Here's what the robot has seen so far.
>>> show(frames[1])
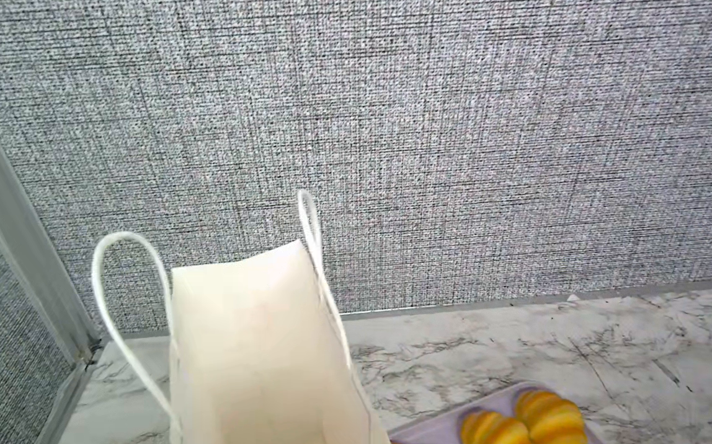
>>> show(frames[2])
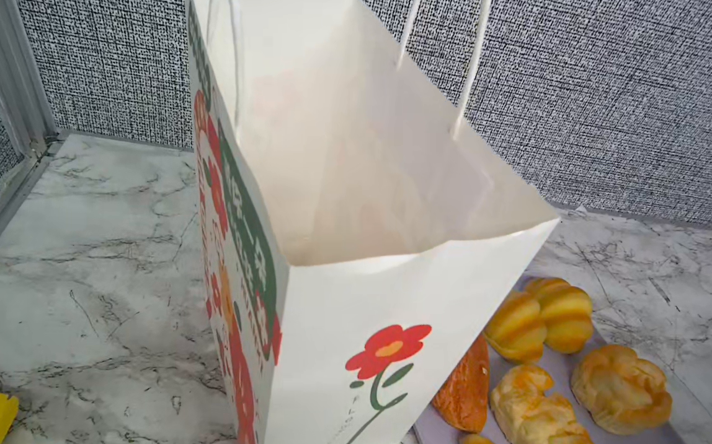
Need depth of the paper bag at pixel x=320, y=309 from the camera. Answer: Maybe 13.5 cm.
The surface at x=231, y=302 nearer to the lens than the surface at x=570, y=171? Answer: Yes
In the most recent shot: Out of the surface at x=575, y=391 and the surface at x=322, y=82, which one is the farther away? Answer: The surface at x=575, y=391, it's more distant.
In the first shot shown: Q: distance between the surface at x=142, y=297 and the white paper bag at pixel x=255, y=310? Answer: Roughly 37.5 cm.
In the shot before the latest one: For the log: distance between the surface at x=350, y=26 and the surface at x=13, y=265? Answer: I'd say 53.7 cm.
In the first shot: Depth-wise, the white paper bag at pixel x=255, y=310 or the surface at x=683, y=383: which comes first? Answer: The white paper bag at pixel x=255, y=310 is closest.
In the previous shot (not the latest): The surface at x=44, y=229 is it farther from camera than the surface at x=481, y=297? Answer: No
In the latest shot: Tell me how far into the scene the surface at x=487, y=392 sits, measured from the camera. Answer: I'd estimate 38.9 cm.
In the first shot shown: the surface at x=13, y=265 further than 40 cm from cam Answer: Yes
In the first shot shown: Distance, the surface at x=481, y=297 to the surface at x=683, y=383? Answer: approx 28.6 cm
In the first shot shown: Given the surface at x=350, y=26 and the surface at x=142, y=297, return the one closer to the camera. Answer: The surface at x=350, y=26 is closer to the camera.
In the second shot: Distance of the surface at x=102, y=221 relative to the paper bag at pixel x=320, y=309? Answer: About 42.0 cm.
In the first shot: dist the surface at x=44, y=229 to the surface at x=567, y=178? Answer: I get 75.8 cm.
